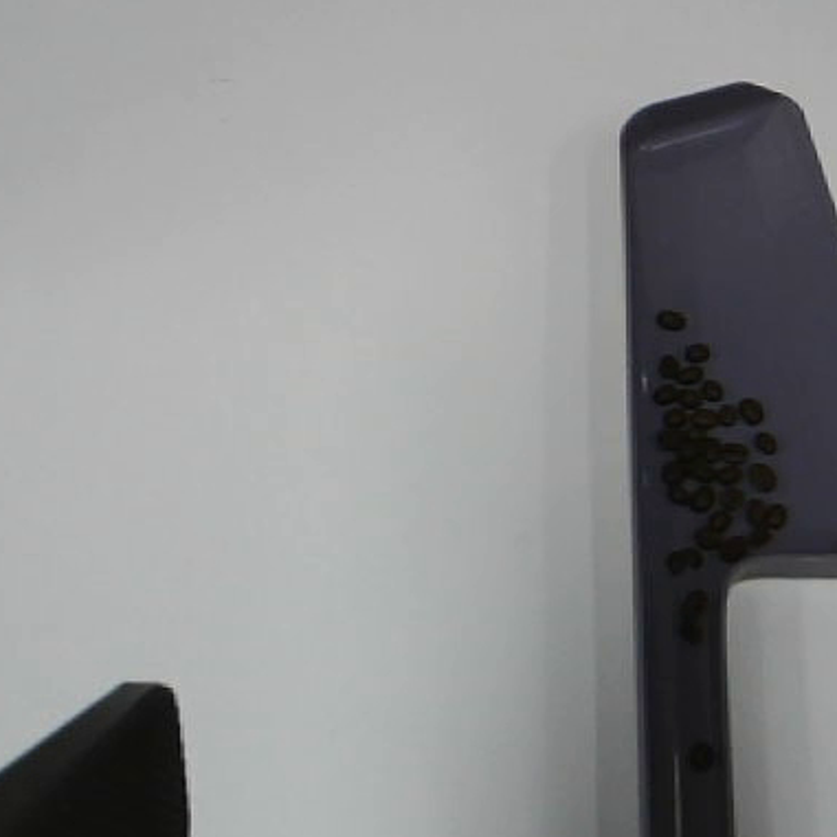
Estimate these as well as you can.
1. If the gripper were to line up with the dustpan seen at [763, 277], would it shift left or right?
That's right.
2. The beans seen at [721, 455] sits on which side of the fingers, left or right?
The beans seen at [721, 455]? right.
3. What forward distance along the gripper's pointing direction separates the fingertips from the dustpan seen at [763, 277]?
0.355 meters or so.
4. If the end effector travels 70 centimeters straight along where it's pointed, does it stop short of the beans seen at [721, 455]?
nope
